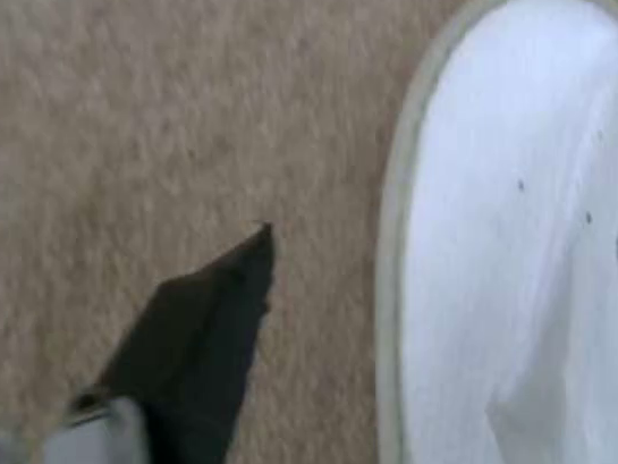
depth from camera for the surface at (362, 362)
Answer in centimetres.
16.1 cm.

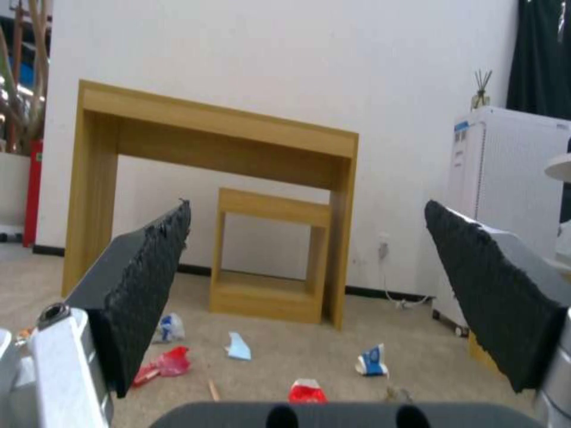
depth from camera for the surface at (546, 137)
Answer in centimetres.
159.5 cm.

